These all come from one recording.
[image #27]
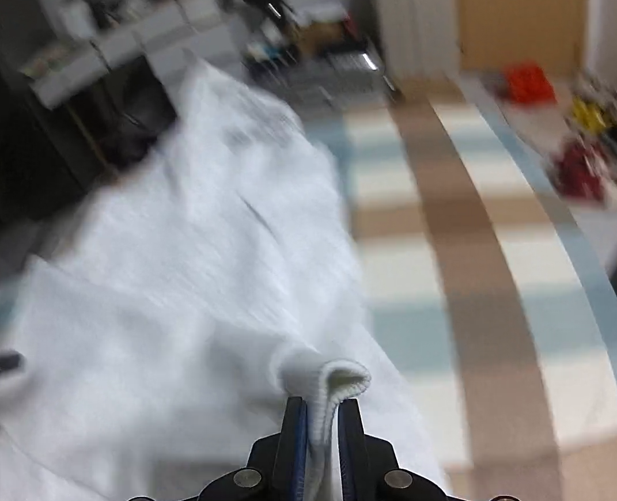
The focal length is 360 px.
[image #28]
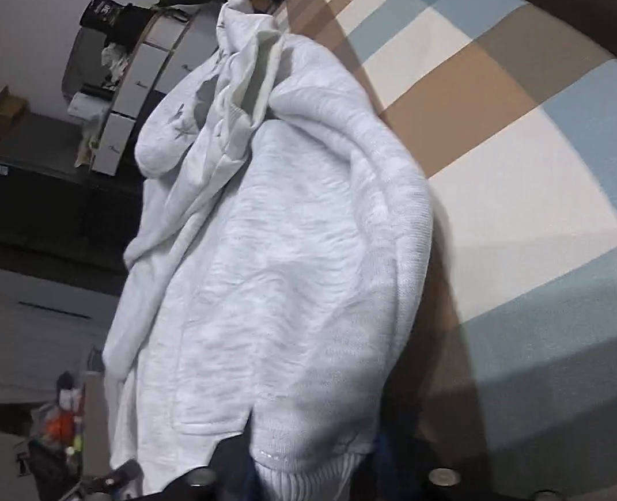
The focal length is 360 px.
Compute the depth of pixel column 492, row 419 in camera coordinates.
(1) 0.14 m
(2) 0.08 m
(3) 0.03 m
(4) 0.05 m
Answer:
2
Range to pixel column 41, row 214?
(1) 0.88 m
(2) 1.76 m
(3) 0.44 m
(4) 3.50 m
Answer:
2
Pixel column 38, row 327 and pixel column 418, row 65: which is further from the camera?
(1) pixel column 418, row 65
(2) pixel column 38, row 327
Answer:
2
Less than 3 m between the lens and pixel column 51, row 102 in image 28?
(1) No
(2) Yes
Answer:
2
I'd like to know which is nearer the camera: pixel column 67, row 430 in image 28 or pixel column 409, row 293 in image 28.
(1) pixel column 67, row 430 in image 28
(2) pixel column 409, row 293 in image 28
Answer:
2
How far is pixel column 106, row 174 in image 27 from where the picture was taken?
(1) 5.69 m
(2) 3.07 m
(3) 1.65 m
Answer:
3
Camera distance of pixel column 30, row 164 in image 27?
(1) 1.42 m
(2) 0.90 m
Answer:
1
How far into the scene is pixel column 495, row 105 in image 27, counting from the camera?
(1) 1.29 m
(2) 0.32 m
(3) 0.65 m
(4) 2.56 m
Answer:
1
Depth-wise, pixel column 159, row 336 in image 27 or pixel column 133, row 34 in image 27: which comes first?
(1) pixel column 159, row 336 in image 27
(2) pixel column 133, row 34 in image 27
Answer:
1
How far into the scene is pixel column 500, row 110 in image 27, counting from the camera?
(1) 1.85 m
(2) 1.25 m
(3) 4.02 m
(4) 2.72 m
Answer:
2
